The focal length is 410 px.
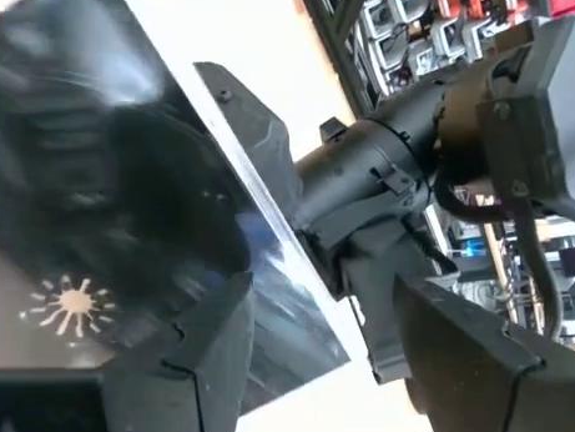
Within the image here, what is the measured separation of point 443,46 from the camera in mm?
1829

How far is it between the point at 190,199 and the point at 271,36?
278 millimetres

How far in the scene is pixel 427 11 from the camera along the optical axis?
1842 millimetres

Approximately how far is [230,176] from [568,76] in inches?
3.93

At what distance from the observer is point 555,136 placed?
117 millimetres

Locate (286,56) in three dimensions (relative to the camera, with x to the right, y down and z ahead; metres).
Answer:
(-0.001, -0.144, 0.368)

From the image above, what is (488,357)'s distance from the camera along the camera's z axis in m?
0.066

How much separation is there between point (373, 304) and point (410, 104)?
8.8cm

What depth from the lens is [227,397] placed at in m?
0.078

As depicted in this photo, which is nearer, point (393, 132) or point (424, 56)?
point (393, 132)

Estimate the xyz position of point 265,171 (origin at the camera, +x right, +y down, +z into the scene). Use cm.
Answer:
(-0.7, -1.3, 12.4)

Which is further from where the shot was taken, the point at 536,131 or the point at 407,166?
the point at 407,166

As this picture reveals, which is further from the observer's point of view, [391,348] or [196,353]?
[391,348]

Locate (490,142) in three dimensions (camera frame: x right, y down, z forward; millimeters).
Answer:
(67, -24, 135)

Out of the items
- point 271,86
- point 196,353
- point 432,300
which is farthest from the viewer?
point 271,86

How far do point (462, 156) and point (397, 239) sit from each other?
0.040 meters

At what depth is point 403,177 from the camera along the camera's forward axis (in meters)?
0.170

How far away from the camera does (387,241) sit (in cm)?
16.6

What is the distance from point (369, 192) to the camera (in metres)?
0.171

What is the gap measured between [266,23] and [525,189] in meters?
0.282

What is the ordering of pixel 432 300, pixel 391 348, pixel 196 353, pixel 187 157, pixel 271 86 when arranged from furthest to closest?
pixel 271 86 → pixel 391 348 → pixel 187 157 → pixel 432 300 → pixel 196 353

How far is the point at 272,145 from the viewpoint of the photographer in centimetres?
12.4

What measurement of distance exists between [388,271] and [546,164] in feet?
0.224
